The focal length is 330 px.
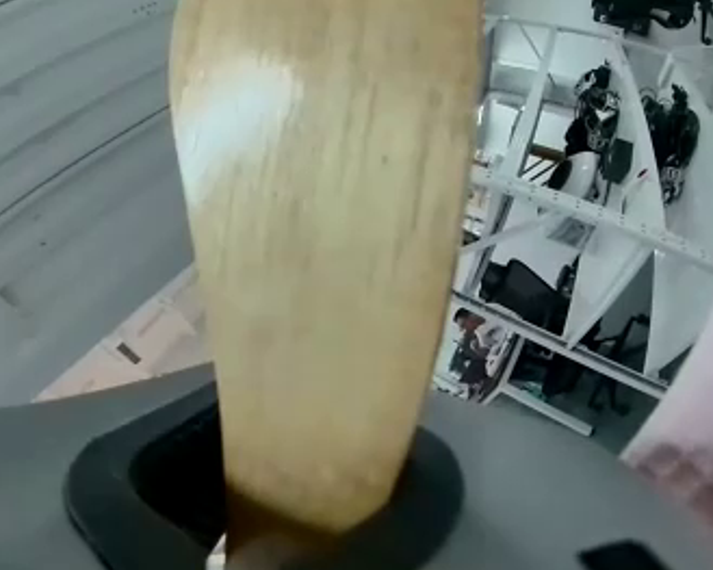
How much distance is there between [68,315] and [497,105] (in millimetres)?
3411

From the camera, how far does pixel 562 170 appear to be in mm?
1364

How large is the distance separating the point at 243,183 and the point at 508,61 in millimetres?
3157

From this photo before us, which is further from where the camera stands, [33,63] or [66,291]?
[66,291]

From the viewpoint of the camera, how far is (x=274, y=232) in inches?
1.99

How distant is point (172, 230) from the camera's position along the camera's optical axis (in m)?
1.623

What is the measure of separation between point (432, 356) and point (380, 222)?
25 mm

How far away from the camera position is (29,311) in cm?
111.8

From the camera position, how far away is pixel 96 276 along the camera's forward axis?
1358 mm

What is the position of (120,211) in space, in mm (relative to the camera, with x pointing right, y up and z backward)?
(-1164, 315, -1331)

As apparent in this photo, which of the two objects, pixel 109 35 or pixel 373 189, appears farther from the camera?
pixel 109 35

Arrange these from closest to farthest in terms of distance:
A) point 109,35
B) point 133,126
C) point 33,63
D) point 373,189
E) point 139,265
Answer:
1. point 373,189
2. point 33,63
3. point 109,35
4. point 133,126
5. point 139,265

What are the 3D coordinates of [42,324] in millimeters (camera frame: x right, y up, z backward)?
(-1455, -292, -1164)

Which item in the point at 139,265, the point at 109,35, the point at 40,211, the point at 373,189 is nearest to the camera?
the point at 373,189

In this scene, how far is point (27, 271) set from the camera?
105.5 centimetres

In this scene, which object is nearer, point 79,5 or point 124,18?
point 79,5

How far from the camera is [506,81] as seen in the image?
2332 millimetres

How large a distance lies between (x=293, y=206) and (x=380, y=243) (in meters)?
0.015

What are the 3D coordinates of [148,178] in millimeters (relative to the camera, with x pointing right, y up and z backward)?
(-1050, 502, -1381)

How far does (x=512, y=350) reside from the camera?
2364 millimetres

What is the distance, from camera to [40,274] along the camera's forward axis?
1.114 m

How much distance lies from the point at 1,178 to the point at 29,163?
0.138 metres

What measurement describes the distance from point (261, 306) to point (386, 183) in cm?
2.9
